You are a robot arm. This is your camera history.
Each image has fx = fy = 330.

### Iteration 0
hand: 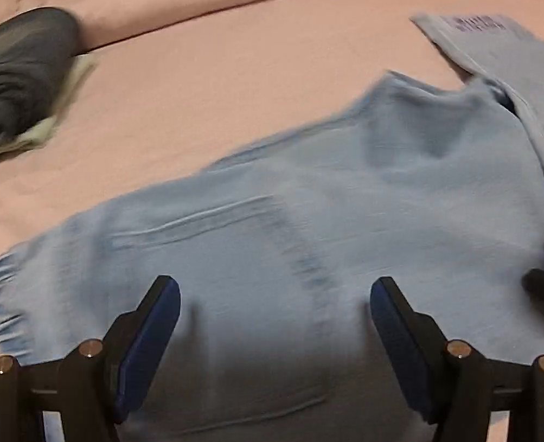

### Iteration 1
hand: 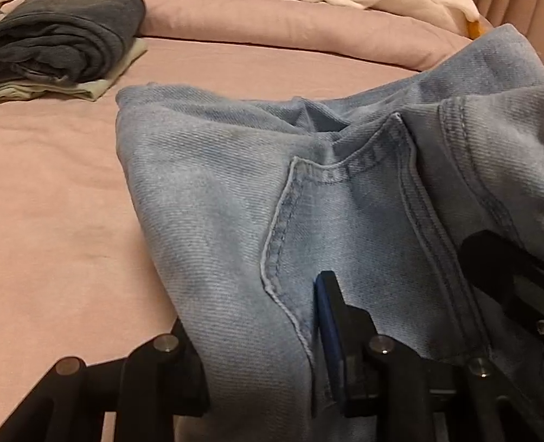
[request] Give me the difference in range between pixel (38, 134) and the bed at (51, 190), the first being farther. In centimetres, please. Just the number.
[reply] 4.6
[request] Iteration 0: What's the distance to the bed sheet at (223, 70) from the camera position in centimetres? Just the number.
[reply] 28.9
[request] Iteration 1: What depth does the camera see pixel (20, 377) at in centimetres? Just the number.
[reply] 15.0
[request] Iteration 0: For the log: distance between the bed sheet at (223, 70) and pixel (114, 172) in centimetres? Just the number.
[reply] 14.3
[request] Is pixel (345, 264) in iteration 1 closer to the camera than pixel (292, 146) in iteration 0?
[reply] yes
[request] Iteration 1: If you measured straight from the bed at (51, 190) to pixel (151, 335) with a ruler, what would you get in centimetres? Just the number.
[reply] 17.2
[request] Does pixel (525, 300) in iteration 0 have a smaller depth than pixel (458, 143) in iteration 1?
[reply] no
